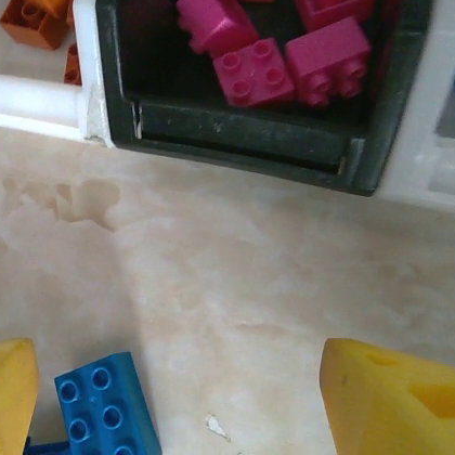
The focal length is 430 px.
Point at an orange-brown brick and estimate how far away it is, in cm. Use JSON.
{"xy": [30, 26], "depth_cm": 25.2}
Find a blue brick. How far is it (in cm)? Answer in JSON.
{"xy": [107, 421], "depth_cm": 17.9}
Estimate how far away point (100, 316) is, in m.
0.215
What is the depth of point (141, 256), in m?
0.218
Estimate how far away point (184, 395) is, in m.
0.194
